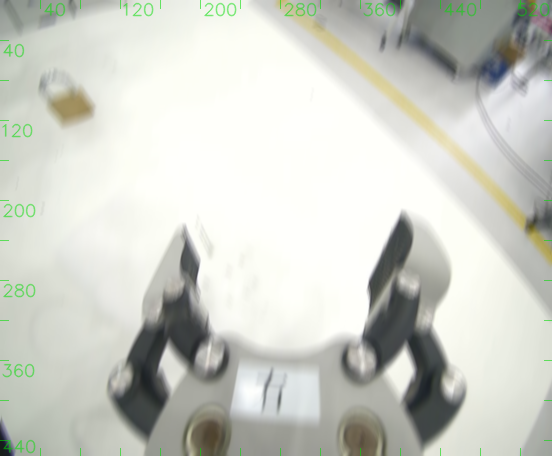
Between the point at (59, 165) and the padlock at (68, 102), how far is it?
approximately 3.4 inches
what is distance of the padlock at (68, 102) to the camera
approximately 9.7 inches
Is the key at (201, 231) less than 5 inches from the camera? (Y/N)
N
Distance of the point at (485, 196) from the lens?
approximately 54.4 inches
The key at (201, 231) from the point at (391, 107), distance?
approximately 75.3 inches
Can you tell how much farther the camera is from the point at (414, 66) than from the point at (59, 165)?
approximately 67.7 inches
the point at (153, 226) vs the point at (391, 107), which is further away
the point at (391, 107)
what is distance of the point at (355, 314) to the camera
approximately 8.8 inches
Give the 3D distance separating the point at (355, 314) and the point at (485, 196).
approximately 71.2 inches
